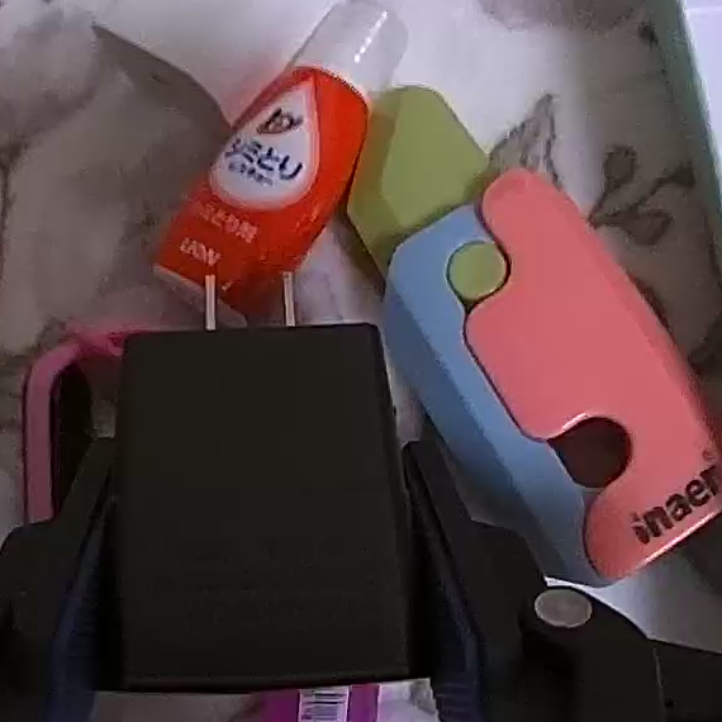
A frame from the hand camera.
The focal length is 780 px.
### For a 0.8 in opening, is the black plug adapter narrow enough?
no

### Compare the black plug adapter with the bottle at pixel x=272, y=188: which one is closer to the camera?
the black plug adapter

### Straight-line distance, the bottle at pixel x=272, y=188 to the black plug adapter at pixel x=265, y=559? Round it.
3 in

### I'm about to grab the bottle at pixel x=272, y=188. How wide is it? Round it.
1 in

